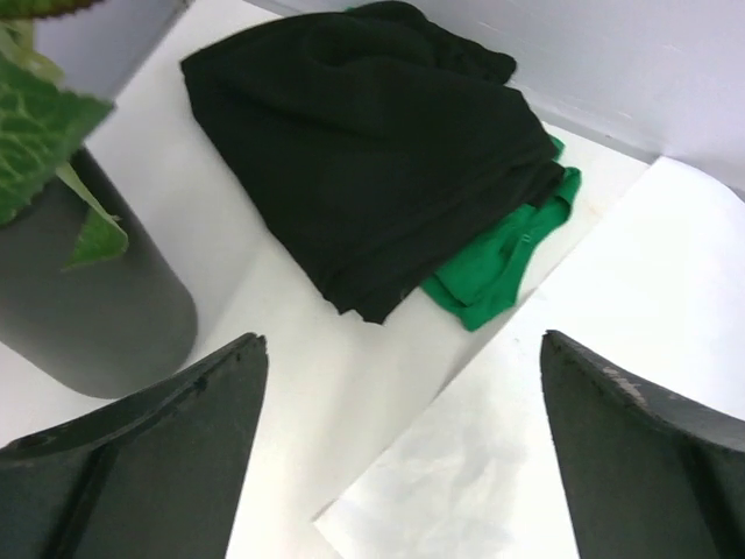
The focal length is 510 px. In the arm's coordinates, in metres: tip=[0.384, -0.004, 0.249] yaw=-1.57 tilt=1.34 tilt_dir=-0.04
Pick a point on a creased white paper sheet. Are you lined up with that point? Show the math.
Creased white paper sheet: at (682, 291)
Spot straight below the gripper: (339, 451)
Offset right in the image ≈ 0.309 m
Offset up in the image ≈ 0.147 m
Image right, in the arm's axes = (cos(yaw), sin(yaw)) = (cos(-1.57), sin(-1.57)) = (0.001, -1.000)
Image up, in the arm's axes = (-sin(yaw), cos(yaw)) = (1.000, 0.001)
Move = offset right × image right + offset up × image up = 0.309 × (0.001, -1.000) + 0.147 × (1.000, 0.001) = (0.147, -0.309) m
Target = tip + move = (0.384, -0.004) + (0.147, -0.309) = (0.531, -0.313) m
Distance to move = √(0.147² + (-0.309)²) = 0.342 m
Lined up (within 0.02 m)? 0.342 ≥ 0.02, so no
